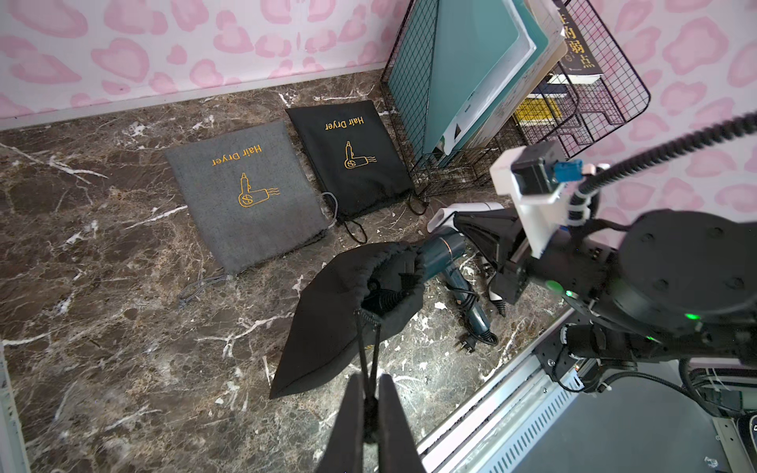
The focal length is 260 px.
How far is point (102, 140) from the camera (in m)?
0.441
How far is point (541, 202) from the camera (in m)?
0.213
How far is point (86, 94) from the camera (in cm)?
45.2
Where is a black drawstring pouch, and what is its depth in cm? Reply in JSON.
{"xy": [358, 166], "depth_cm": 56.2}
